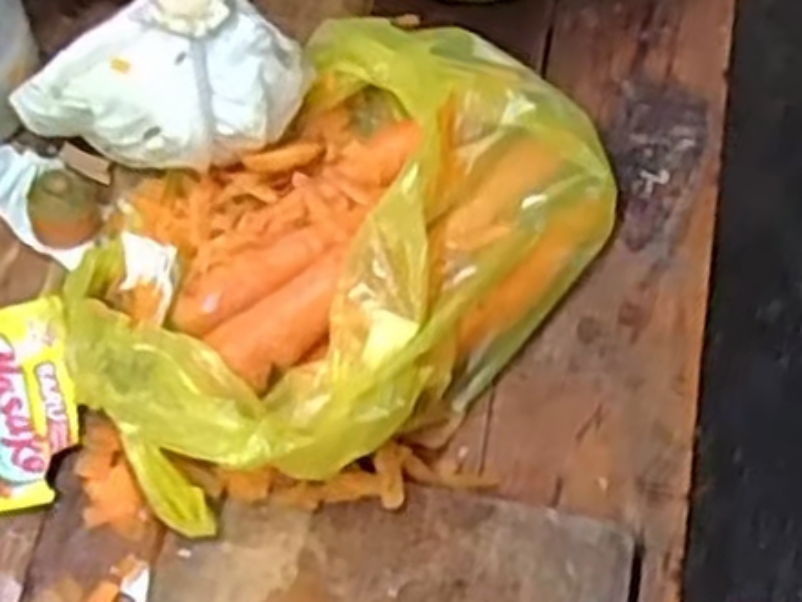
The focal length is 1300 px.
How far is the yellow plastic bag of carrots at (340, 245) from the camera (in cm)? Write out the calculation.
Edges: (134, 482), (569, 98)
Real size ≈ 24.2 cm
Apparent size = √((569 - 134)² + (482 - 98)²) = 580 px
Distance from the camera = focal length · real size / apparent size = 1300 · 24.2 / 580 = 54.2 cm
